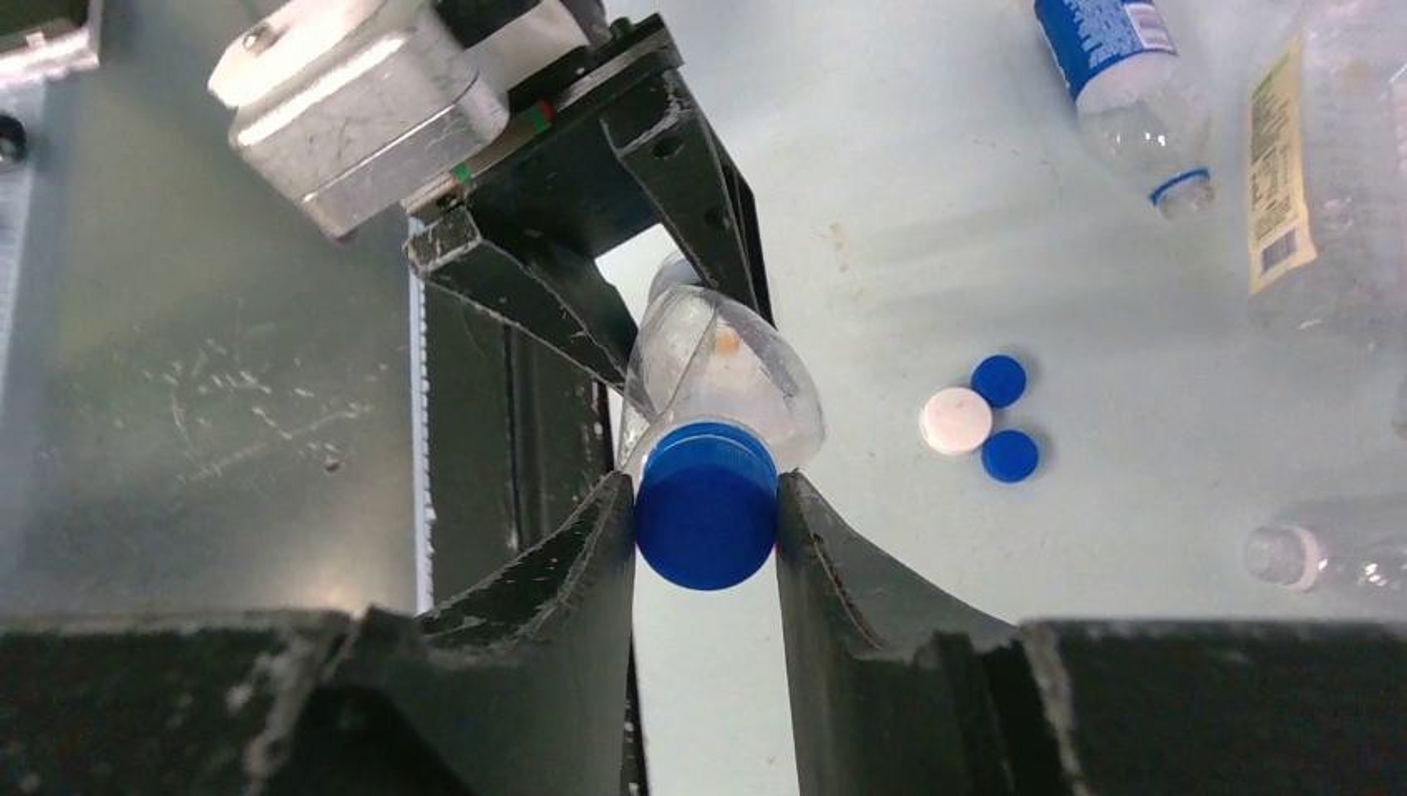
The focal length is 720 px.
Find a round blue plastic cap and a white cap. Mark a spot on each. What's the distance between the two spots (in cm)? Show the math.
Round blue plastic cap: at (1009, 451), depth ≈ 41.1 cm
White cap: at (954, 422), depth ≈ 42.0 cm
Gap in the image plane ≈ 3.3 cm
Depth gap = 42.0 - 41.1 = 0.9 cm
Total distance = sqrt(gap in the image plane^2 + depth gap^2) = sqrt(3.3^2 + 0.9^2) = 3.4 cm
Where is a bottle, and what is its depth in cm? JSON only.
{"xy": [1140, 103], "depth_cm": 41.2}
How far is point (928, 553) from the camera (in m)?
0.413
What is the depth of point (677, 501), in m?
0.141
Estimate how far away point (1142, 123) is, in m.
0.411
